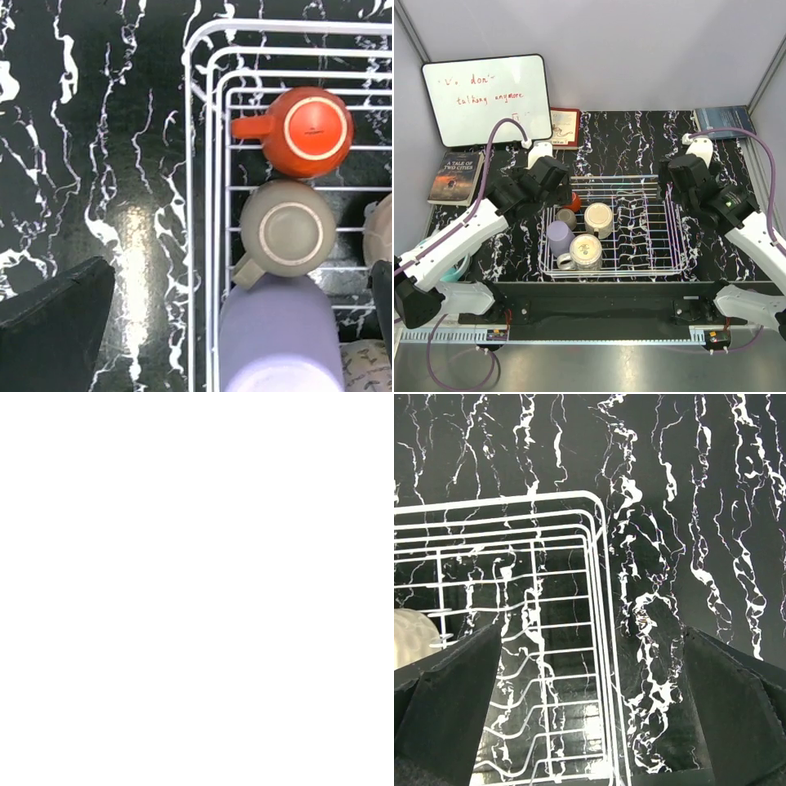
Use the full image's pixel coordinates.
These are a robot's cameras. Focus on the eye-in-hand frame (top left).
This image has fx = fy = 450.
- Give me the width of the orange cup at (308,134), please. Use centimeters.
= 6.0
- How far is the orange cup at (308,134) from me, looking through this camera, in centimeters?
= 27.3
